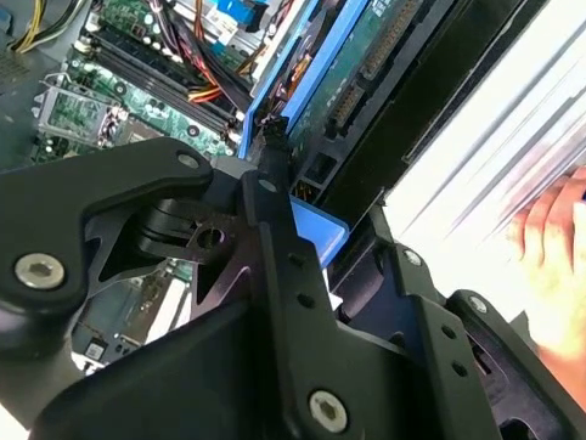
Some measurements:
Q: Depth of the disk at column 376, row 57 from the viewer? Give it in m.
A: around 0.127 m
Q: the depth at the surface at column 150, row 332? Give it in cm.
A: around 46.0 cm
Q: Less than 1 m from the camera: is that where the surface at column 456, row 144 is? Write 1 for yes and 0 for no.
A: 1
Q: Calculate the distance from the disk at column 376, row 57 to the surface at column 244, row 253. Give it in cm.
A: around 6.6 cm
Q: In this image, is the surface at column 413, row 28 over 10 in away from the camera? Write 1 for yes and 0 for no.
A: 0
